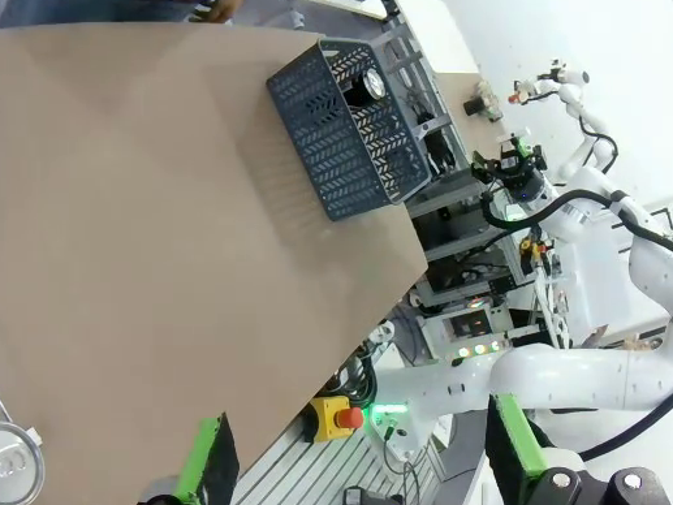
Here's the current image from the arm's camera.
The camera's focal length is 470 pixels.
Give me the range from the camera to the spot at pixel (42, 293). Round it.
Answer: 39 centimetres
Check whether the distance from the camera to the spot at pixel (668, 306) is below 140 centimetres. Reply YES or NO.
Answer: YES
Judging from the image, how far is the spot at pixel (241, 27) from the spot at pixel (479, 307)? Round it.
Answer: 223 centimetres
